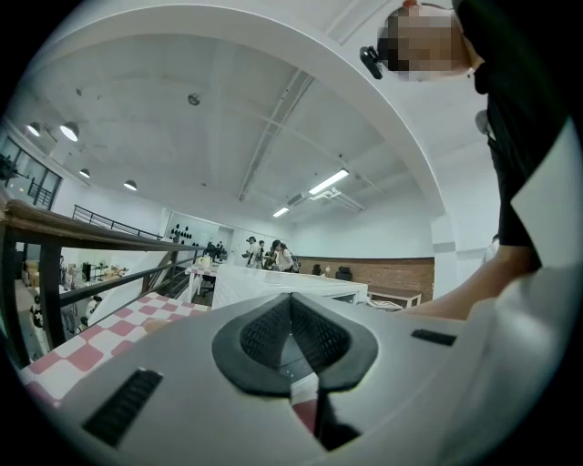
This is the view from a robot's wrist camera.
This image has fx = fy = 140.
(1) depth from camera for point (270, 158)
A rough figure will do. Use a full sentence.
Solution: From where the picture was taken, point (270, 158) is about 11 feet away.
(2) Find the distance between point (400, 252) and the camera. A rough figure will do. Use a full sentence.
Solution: From the lens, point (400, 252) is about 8 feet away.
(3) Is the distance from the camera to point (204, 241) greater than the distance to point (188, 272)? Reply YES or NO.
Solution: YES.
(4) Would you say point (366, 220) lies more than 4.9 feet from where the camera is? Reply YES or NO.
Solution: YES.
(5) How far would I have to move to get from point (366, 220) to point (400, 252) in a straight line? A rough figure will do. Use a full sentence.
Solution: Measured point to point, point (366, 220) and point (400, 252) are 4 feet apart.
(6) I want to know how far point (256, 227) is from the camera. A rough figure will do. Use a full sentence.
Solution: The camera sees point (256, 227) at a depth of 20 feet.
